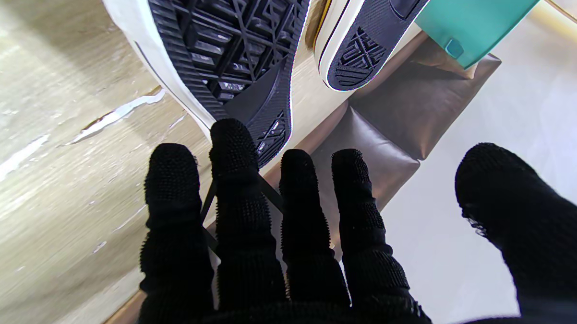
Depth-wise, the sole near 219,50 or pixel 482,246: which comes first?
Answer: sole near 219,50
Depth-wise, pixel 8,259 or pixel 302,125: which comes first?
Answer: pixel 8,259
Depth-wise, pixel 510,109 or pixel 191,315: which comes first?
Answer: pixel 191,315
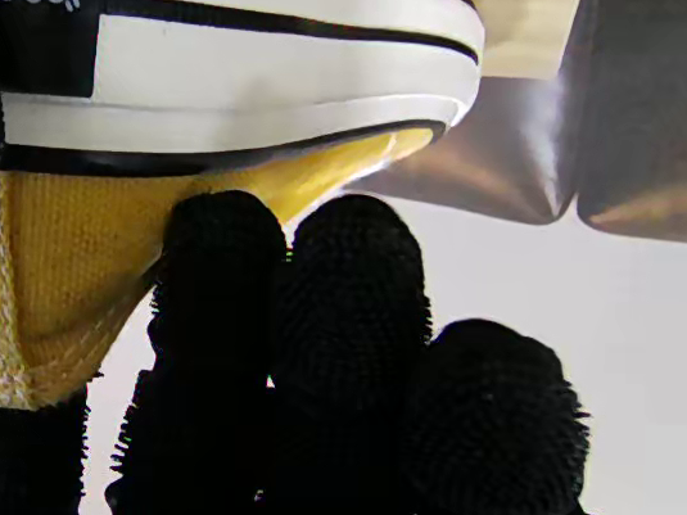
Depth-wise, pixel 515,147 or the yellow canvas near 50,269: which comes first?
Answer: yellow canvas near 50,269
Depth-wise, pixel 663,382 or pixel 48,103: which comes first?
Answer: pixel 48,103
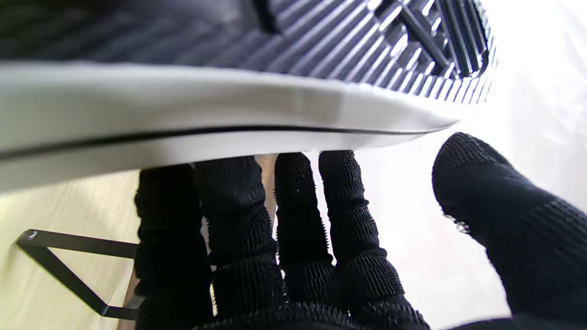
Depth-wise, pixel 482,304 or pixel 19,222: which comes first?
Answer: pixel 19,222
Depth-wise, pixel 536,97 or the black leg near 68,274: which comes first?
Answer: black leg near 68,274
